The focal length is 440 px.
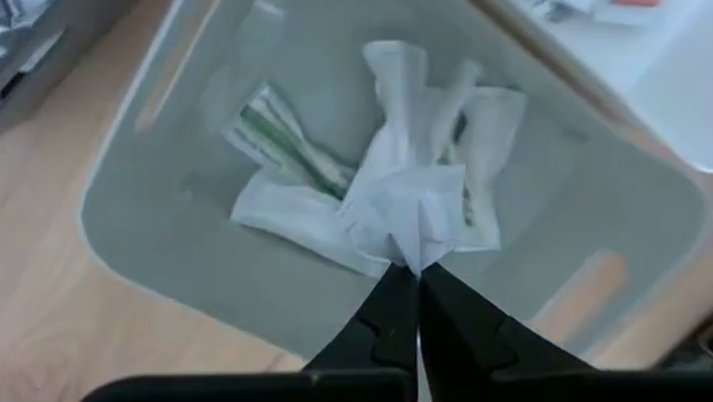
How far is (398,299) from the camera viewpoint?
0.269 feet

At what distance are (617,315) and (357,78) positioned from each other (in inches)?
8.78

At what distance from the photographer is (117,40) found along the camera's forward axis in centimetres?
18.7

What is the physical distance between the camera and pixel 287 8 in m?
0.19

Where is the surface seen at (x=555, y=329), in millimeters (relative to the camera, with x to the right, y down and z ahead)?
(127, 81, 275)

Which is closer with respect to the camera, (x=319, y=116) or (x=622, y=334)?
(x=319, y=116)

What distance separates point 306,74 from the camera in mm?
198

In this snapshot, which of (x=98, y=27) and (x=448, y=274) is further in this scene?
(x=98, y=27)

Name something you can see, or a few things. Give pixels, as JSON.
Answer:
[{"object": "white packet", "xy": [410, 215]}]

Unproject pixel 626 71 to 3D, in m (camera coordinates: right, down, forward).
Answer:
(0.131, -0.062, 0.207)

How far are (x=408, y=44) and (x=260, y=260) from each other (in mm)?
126

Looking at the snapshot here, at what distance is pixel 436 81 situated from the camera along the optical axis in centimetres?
20.4

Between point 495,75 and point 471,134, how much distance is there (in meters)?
0.03

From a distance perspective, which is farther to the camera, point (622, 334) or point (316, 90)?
point (622, 334)

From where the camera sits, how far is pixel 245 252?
222 mm

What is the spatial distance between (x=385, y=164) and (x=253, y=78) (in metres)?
0.07

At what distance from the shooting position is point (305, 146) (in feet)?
0.69

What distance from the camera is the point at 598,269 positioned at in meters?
0.26
